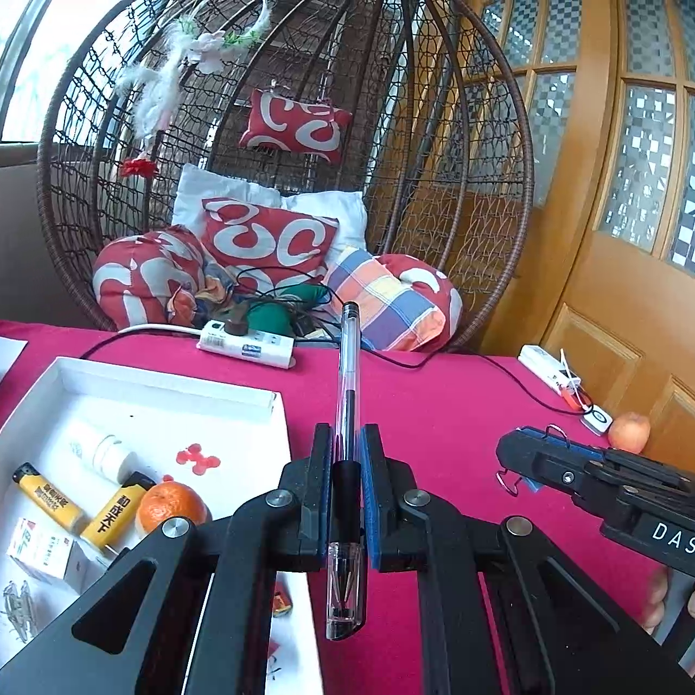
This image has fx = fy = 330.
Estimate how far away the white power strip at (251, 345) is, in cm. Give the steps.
Actual size ~ 12.5 cm
Edge pixels: (200, 333), (293, 355)
Apparent size = sqrt((293 - 200)**2 + (355 - 333)**2) = 96 px
Depth = focal length * actual size / apparent size = 330 * 12.5 / 96 = 43.0 cm
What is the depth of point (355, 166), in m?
0.957
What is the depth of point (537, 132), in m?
0.645
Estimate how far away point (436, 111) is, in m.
0.812
